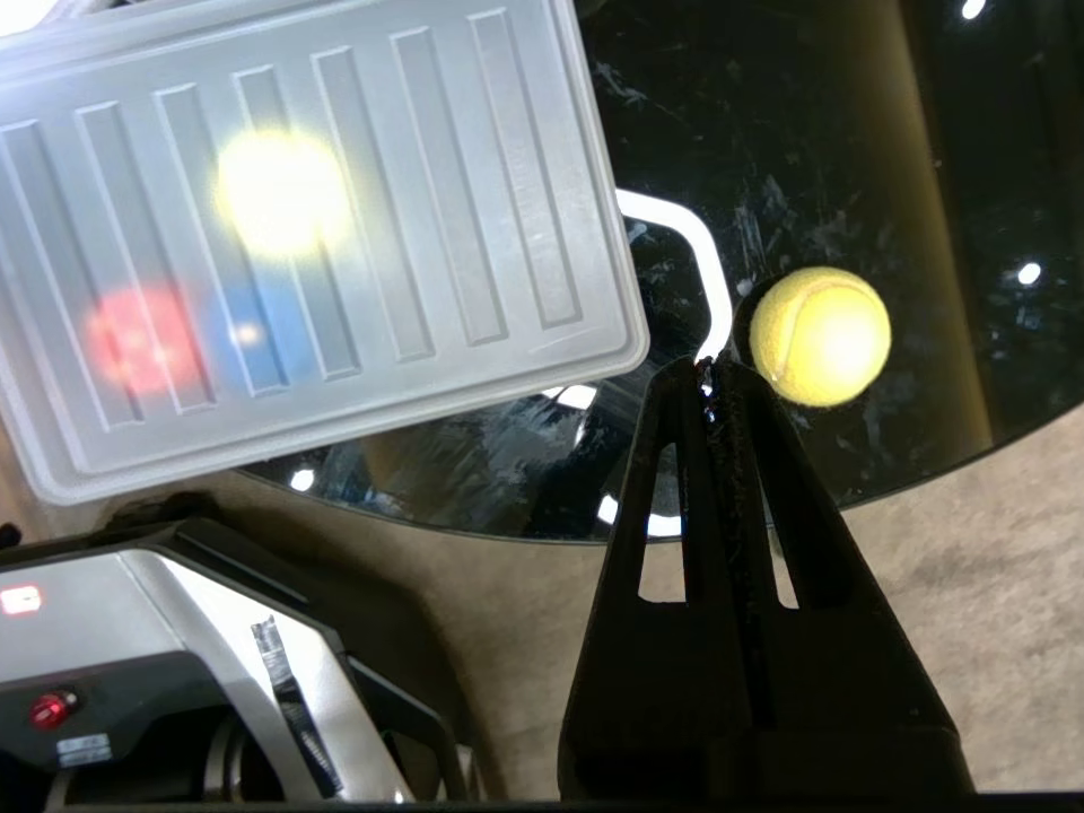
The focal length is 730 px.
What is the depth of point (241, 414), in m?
0.316
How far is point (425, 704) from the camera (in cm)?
64.8
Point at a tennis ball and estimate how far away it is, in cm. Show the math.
Position in the image: (822, 323)
Opposite edges: (751, 337), (890, 337)
Size in pixels = 890 - 751 = 139 px
Real size ≈ 6.2 cm
Distance = focal length × real size / size in pixels = 730 × 6.2 / 139 = 32.6 cm
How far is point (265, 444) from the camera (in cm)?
31.1
